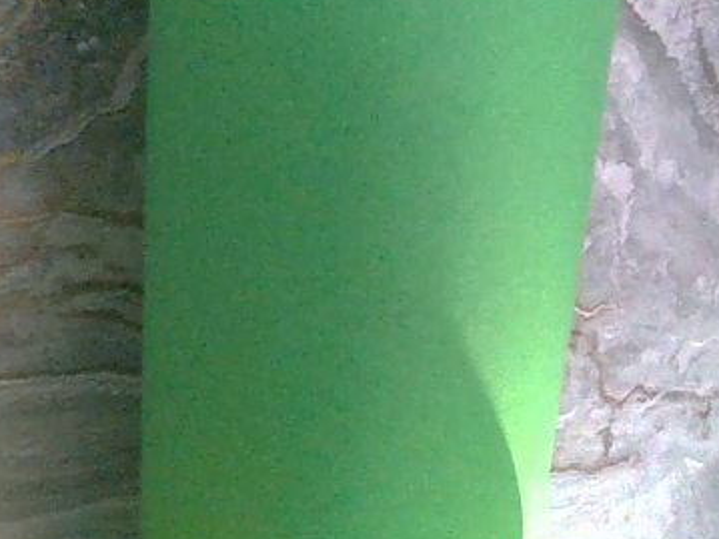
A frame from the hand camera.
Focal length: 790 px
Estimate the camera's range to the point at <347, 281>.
Roughly 7.0 cm.
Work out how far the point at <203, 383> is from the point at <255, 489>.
Roughly 1.1 cm.
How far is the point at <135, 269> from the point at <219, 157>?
Roughly 2.7 cm.
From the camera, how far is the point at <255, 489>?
Roughly 7.4 cm.
